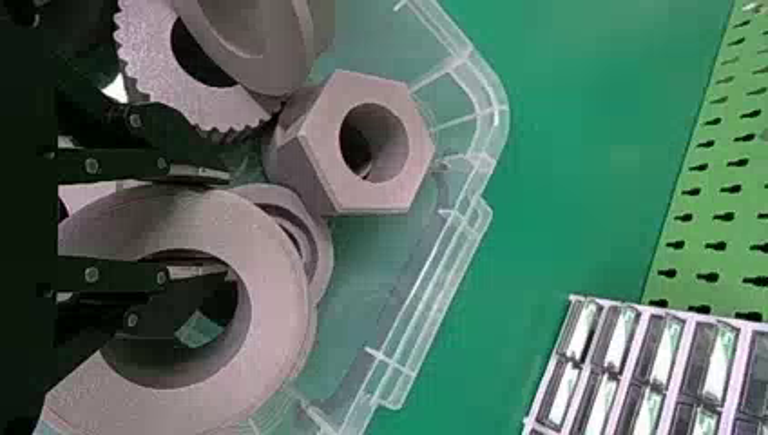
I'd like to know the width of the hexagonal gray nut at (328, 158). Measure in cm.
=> 10.1 centimetres
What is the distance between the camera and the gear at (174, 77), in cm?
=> 23.3 centimetres
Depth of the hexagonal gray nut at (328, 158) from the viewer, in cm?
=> 22.9 centimetres
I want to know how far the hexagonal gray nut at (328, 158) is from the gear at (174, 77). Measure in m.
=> 0.106 metres
